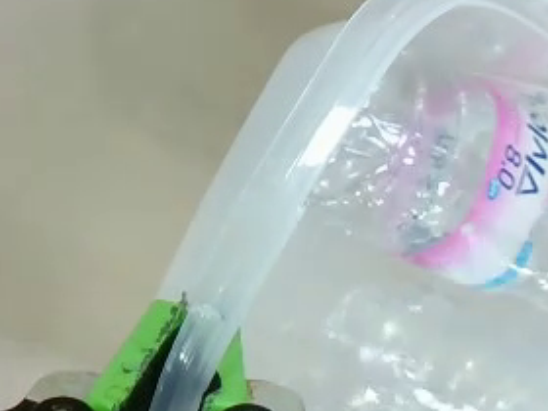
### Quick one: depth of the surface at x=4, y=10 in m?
Around 0.29 m.

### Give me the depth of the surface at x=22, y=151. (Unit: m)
About 0.32 m from the camera.

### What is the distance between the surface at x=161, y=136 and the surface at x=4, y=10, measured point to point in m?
My estimate is 0.10 m.

